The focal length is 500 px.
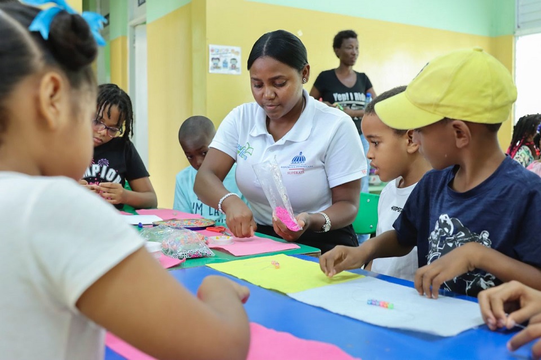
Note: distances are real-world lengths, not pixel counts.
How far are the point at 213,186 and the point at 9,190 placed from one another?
1.38 m

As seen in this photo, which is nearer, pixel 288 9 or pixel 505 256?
pixel 505 256

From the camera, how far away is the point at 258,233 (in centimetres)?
170

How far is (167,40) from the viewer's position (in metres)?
4.98

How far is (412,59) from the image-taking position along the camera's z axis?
17.9 feet

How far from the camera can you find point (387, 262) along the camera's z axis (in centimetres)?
153

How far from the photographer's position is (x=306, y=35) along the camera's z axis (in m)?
4.65

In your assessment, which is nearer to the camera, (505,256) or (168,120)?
(505,256)

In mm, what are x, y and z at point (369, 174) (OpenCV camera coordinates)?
(1004, -57, 5039)

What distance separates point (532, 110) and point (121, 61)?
5.21 metres

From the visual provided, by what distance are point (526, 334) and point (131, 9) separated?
617 centimetres

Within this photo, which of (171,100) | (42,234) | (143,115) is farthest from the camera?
(143,115)

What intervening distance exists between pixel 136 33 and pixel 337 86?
3.03m

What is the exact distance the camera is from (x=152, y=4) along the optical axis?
5.27m

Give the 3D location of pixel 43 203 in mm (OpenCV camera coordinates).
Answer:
(-198, 21, 433)

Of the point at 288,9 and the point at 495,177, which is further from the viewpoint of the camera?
the point at 288,9

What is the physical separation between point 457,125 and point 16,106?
2.87 ft

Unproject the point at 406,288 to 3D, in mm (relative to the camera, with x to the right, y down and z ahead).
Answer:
(279, 222, 1017)

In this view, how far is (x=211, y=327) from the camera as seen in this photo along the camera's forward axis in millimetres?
511

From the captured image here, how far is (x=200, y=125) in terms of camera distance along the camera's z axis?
2508 millimetres

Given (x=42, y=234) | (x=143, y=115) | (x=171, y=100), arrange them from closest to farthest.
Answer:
1. (x=42, y=234)
2. (x=171, y=100)
3. (x=143, y=115)

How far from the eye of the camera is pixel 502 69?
1.06 m

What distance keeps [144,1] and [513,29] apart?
4431 mm
